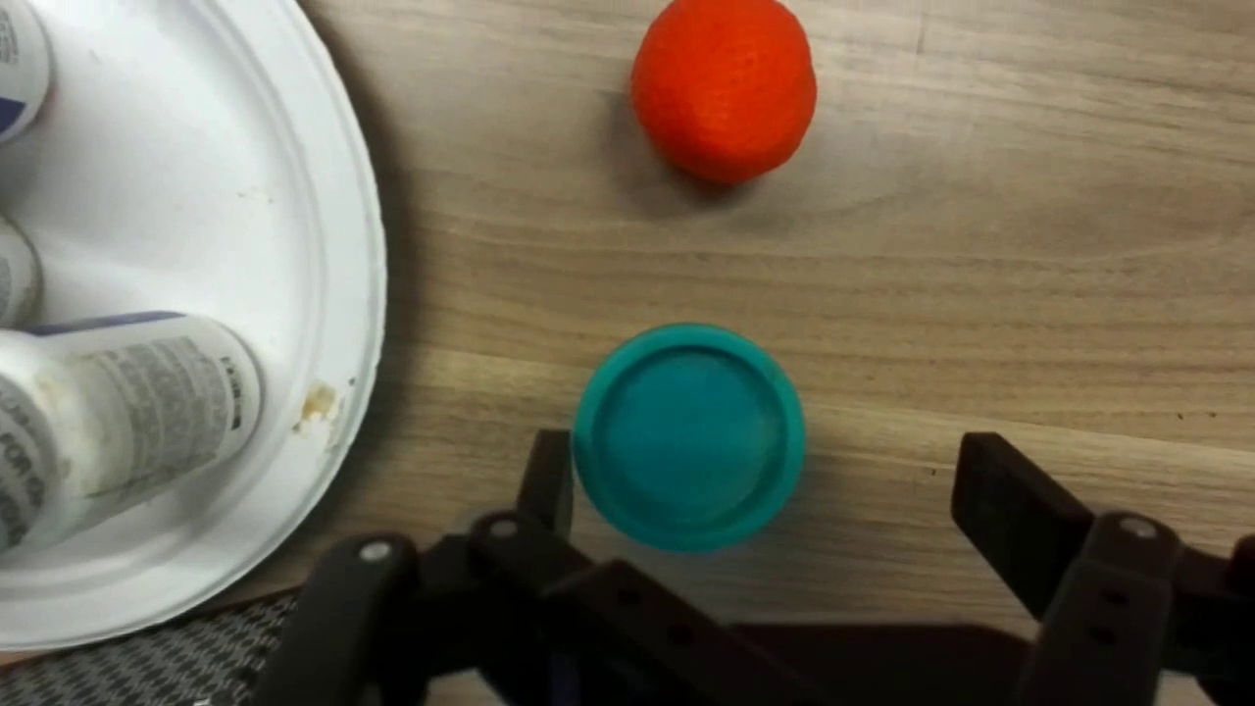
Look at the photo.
Width-wise, the teal lid comes in at 5.1 centimeters.
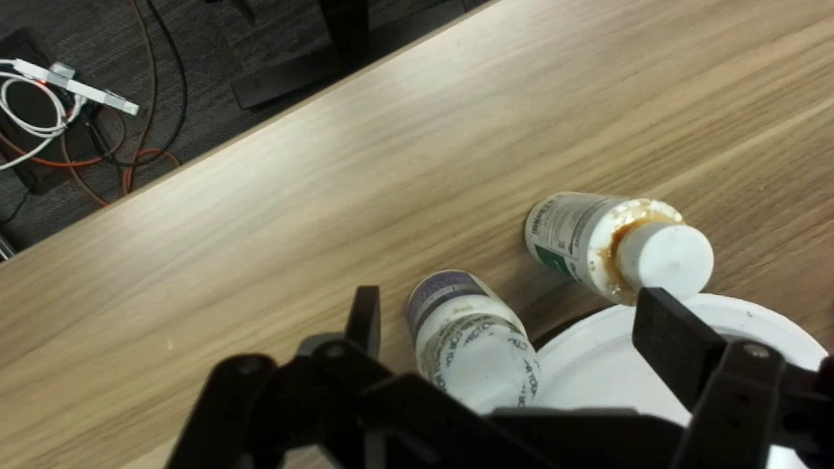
Width-wise, the white bottle located at [618, 241] comes in at 3.9 centimeters.
